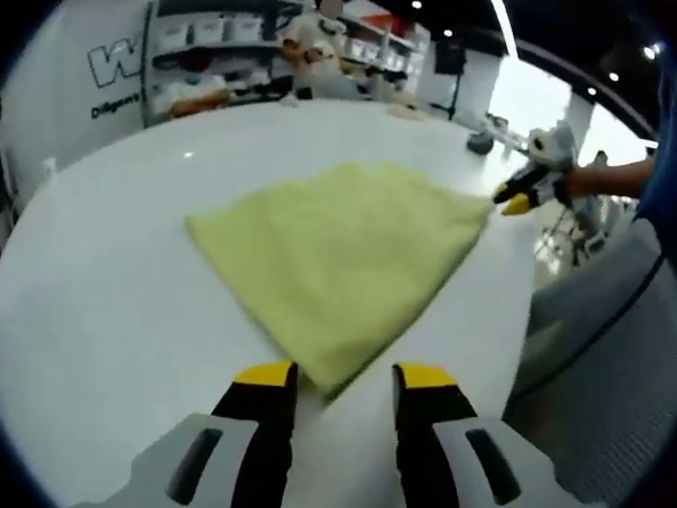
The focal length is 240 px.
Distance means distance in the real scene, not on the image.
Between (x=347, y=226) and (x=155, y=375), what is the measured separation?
0.689 feet

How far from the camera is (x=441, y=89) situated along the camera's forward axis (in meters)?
3.740

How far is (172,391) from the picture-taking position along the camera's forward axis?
0.102 m

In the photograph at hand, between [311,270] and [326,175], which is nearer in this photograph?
[311,270]

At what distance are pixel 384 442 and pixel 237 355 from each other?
10.0 cm

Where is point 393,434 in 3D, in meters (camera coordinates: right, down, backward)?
(0.031, 0.100, -0.105)

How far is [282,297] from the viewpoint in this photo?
0.546ft

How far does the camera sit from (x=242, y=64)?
195.0 centimetres

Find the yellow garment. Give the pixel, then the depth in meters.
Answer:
(341, 250), 0.213 meters

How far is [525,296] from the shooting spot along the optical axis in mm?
199

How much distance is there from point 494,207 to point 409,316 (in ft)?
1.018

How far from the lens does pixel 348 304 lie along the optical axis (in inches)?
6.56

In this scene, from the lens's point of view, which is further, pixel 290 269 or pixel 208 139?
pixel 208 139

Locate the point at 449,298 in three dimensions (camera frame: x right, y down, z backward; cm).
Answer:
(9.4, 3.8, -18.7)

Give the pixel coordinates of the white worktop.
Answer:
(95,294)

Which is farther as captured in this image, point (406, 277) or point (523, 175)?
point (523, 175)

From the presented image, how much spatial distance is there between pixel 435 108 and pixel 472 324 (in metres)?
2.279

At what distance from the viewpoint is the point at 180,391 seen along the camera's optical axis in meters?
0.104

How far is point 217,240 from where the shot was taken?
0.202 m
